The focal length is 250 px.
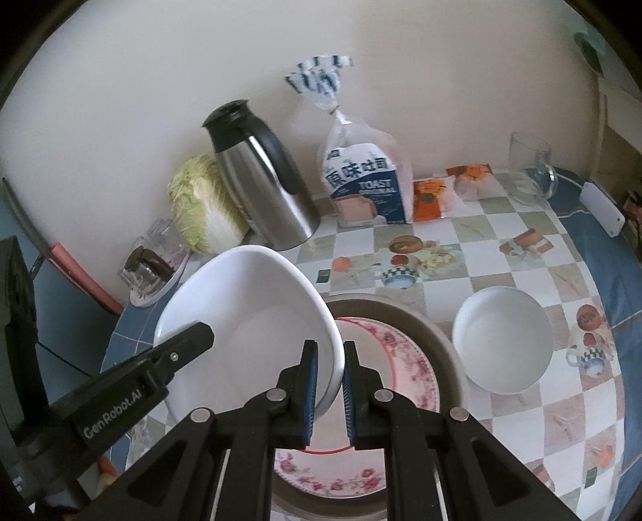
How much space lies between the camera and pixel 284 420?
7.0 centimetres

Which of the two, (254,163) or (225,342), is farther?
(254,163)

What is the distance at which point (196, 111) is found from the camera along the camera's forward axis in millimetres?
375

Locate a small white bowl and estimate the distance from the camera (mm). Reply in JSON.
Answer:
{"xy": [502, 344], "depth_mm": 209}

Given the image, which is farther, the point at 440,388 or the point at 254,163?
the point at 254,163

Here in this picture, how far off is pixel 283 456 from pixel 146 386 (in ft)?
0.59

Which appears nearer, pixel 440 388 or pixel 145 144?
pixel 440 388

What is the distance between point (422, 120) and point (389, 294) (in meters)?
0.33

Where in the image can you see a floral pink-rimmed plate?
[393, 360]

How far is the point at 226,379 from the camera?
157 mm

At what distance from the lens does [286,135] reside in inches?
16.57

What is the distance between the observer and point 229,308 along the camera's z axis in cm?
15.9

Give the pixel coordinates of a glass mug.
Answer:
(530, 168)

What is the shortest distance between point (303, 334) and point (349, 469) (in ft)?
0.49

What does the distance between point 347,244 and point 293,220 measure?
0.10m

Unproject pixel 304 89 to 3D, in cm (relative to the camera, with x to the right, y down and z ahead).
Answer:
(-3.2, -29.1, 28.6)

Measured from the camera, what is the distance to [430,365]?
195 millimetres

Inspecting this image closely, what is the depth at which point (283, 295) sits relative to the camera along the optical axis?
5.57 inches

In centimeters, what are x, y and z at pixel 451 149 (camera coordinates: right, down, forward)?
(25.2, -26.6, 39.3)

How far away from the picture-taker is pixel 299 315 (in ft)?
0.46

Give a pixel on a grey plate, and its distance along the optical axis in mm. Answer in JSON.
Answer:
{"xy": [433, 332], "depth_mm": 210}
